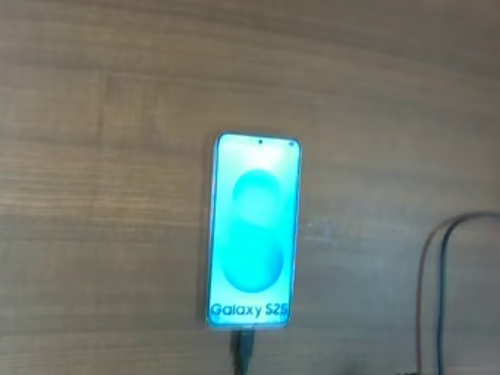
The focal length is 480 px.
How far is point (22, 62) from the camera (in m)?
0.320
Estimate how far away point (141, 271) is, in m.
0.350
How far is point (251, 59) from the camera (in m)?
0.365
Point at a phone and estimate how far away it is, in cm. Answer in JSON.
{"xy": [258, 161], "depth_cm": 36.1}
